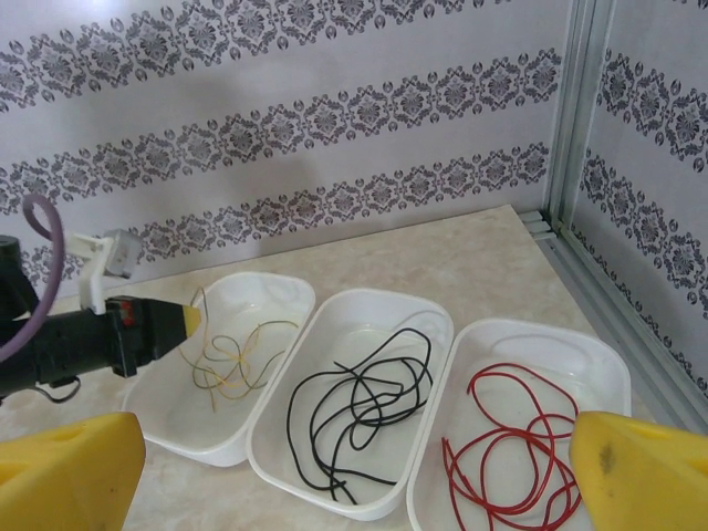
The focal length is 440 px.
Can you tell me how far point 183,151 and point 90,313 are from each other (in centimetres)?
30.7

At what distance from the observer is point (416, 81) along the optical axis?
57.0 cm

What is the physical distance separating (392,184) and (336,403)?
339 millimetres

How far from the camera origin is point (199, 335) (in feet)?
1.89

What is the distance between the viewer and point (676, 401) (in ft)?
1.51

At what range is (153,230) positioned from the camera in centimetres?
67.2

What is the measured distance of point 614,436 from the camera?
3.15 inches

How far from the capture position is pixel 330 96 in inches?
22.49

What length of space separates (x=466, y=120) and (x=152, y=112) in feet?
1.39

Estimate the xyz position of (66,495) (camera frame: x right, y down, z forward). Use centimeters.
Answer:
(-4.7, 3.7, 7.0)

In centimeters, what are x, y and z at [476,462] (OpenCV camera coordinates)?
(11.9, 18.8, 42.3)

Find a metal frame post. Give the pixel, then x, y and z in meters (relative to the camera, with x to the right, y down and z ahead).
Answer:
[581,111], at (0.310, -0.217, 0.588)

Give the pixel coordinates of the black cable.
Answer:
(360, 404)

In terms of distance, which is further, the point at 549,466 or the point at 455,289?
the point at 455,289

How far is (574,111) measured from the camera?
1.946ft

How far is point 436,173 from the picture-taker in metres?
0.66

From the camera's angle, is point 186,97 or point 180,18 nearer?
point 180,18

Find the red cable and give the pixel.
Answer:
(520, 444)

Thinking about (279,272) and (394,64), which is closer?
(394,64)

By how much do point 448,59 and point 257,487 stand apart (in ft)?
1.81
